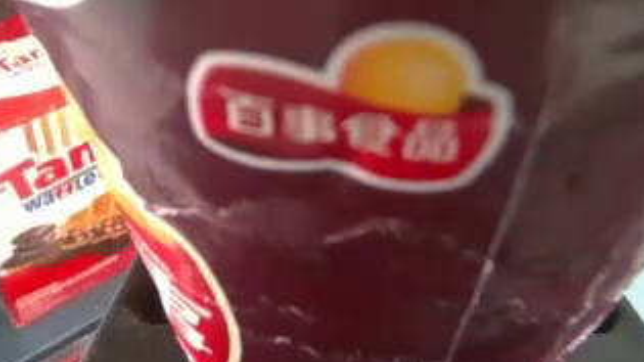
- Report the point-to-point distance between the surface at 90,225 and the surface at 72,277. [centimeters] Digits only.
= 3.2
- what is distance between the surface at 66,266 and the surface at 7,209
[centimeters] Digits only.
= 5.1
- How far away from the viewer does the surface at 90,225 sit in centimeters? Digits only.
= 28.5
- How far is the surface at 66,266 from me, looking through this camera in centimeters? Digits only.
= 29.3
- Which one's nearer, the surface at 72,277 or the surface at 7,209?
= surface at 7,209
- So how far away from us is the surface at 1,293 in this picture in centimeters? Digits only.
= 28.9
